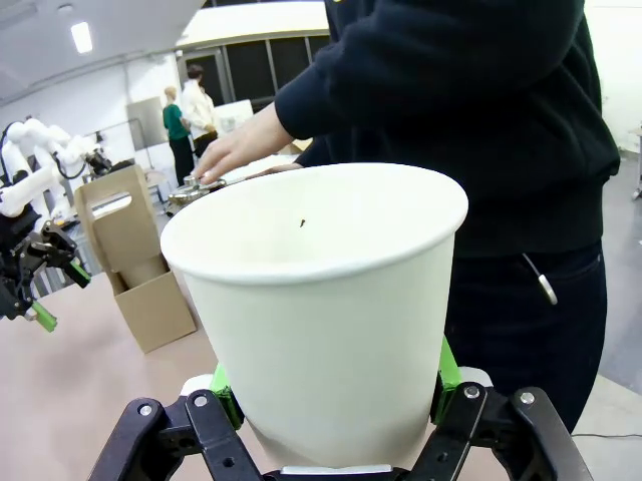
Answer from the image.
Query: distance camera the point at (x=7, y=313)
Result: 0.30 m
Query: distance camera the point at (x=27, y=75)
Result: 3.48 m
Query: distance camera the point at (x=281, y=64)
Result: 6.29 m
Query: distance camera the point at (x=57, y=114)
Result: 4.55 m
